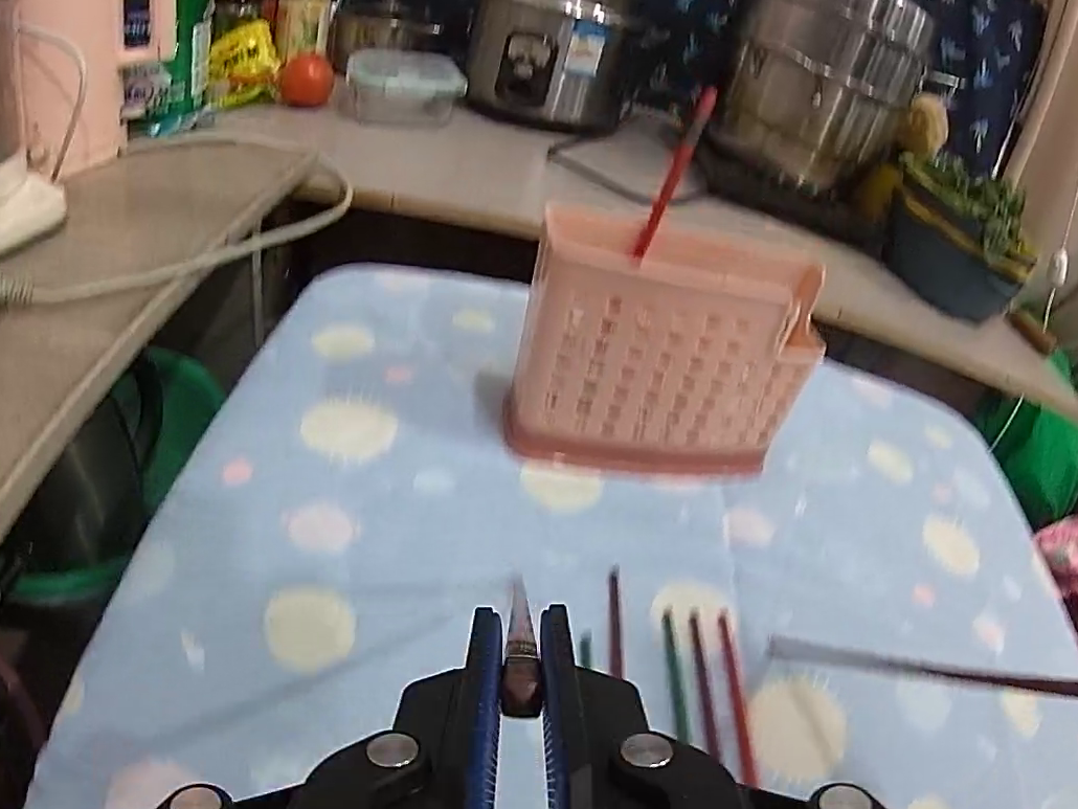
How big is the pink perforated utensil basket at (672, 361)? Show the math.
True size ≈ 15.8 cm
Opposite edges: (651, 472), (687, 226)
Apparent size = sqrt((687 - 651)^2 + (472 - 226)^2) = 249 px
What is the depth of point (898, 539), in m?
0.42
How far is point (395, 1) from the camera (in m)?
0.84
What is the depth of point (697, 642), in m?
0.33
